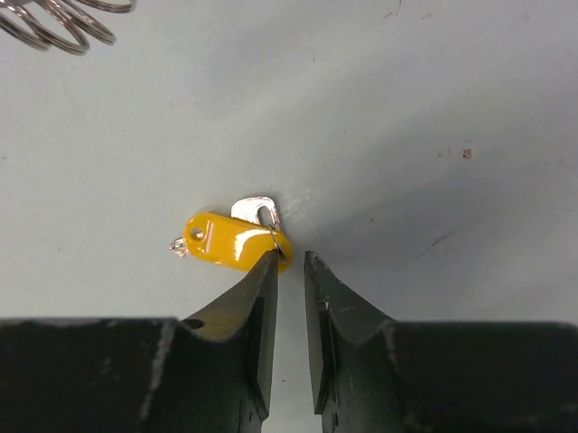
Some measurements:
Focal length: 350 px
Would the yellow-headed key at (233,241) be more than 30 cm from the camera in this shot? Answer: No
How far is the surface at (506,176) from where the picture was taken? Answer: 14.6 cm
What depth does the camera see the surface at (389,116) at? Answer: 15.1 cm
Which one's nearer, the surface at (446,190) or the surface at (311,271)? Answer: The surface at (311,271)
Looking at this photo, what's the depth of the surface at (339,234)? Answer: 15.7 cm
